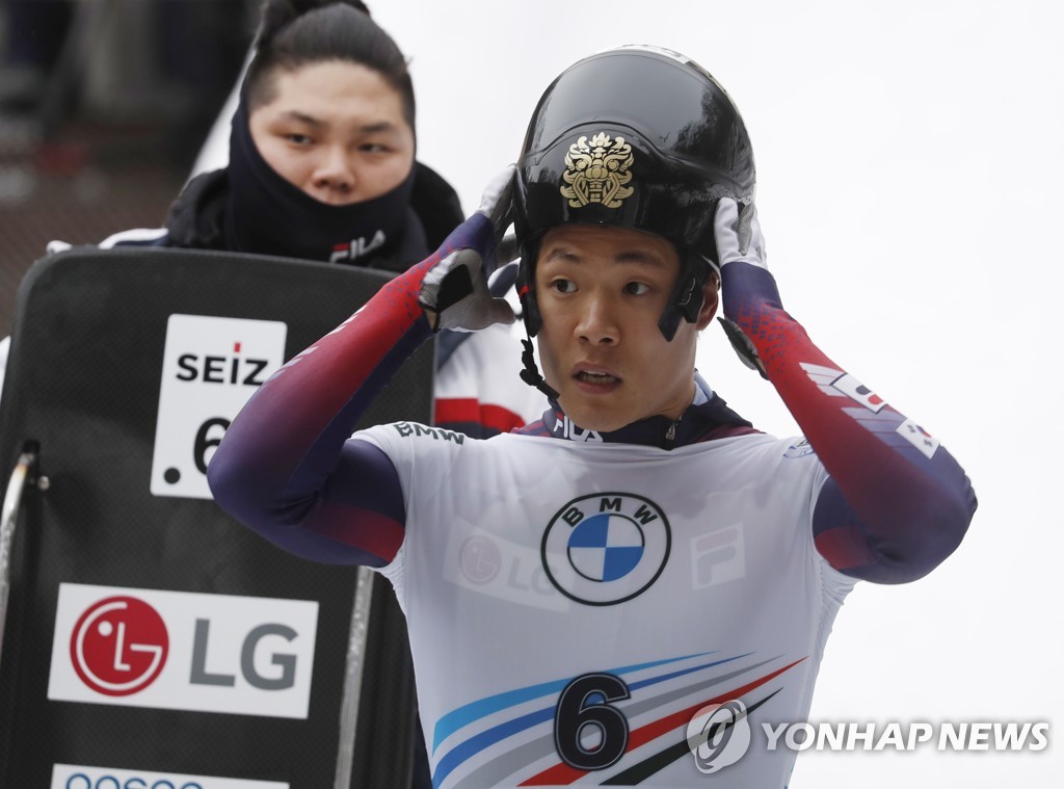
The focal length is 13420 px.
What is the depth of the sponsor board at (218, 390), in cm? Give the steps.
Edge pixels: (226, 317), (207, 500)
Physical span ~ 16.2 cm
Span in pixels = sqrt((226 - 207)**2 + (500 - 317)**2) = 184 px
Distance = focal length * physical span / span in pixels = 13420 * 16.2 / 184 = 1181.5 cm
